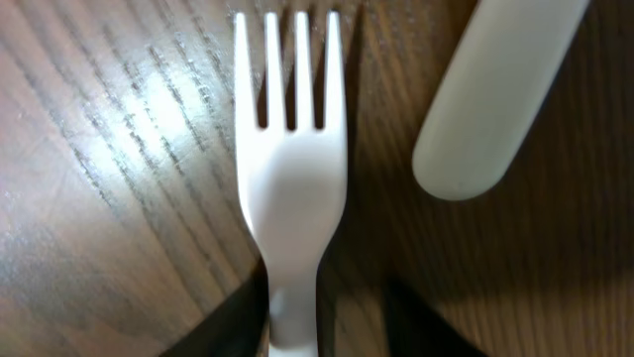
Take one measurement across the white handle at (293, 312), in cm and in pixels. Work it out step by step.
Real size ≈ 1.3 cm
Endpoints: (269, 312), (315, 312)
Size in pixels = 315 - 269 = 46 px
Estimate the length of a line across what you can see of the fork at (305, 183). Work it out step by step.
Real size ≈ 2.5 cm
Endpoints: (238, 185), (346, 183)
Size in pixels = sqrt((346 - 238)^2 + (185 - 183)^2) = 108 px
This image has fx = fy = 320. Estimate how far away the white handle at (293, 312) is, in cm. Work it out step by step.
Distance = focal length * real size / size in pixels = 320 * 1.3 / 46 = 9.0 cm
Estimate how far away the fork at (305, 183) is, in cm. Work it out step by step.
Distance = focal length * real size / size in pixels = 320 * 2.5 / 108 = 7.4 cm
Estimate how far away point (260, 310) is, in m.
0.09
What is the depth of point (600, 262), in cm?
9.3
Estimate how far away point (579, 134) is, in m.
0.08
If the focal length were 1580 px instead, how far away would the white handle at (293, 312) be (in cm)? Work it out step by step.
Distance = focal length * real size / size in pixels = 1580 * 1.3 / 46 = 44.7 cm
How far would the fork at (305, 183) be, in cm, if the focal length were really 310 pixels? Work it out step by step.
Distance = focal length * real size / size in pixels = 310 * 2.5 / 108 = 7.2 cm
